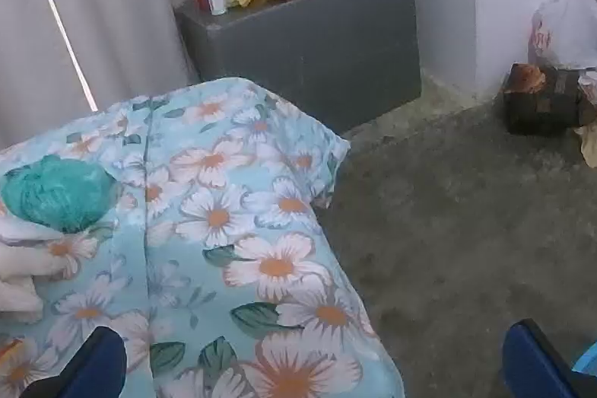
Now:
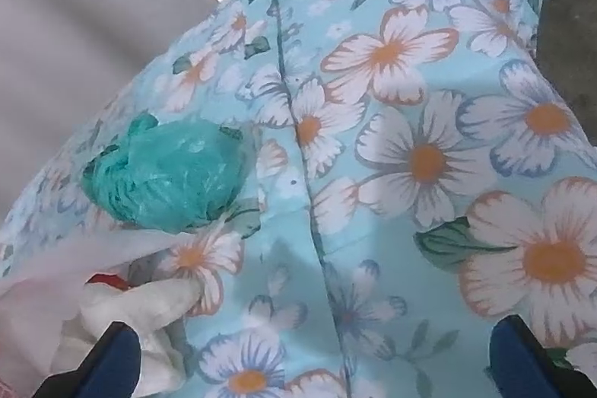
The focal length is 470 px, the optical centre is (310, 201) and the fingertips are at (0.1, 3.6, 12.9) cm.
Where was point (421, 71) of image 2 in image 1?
[228, 173]
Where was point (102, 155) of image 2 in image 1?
[17, 170]
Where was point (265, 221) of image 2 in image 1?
[115, 234]
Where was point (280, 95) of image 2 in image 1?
[140, 171]
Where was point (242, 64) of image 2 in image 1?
[119, 147]
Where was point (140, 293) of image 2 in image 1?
[25, 251]
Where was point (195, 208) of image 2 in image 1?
[76, 214]
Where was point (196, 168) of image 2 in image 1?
[84, 190]
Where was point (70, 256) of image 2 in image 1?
out of view
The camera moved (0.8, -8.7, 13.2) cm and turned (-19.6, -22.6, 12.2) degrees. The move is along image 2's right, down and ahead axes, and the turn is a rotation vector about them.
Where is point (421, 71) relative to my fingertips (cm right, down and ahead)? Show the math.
Same point in image 1: (228, 173)
Lens distortion: too large to triangulate
Depth by eye ≈ 21.6 cm
Right of the camera ≈ 5.4 cm
Down from the camera ≈ -6.3 cm
From the fingertips = (right, down, depth) - fingertips = (5.4, -6.3, 21.6) - (0.1, 3.6, 12.9) = (5.3, -9.9, 8.7) cm
Would the fingertips close on that exact spot? no
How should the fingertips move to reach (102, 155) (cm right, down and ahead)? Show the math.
Same point in image 1: (17, 170)
Lens distortion: too large to triangulate
Depth by eye ≈ 24.7 cm
Right of the camera ≈ -11.8 cm
Down from the camera ≈ -2.6 cm
From the fingertips = (right, down, depth) - fingertips = (-11.8, -2.6, 24.7) - (0.1, 3.6, 12.9) = (-11.9, -6.2, 11.8) cm
Would the fingertips close on that exact spot? no
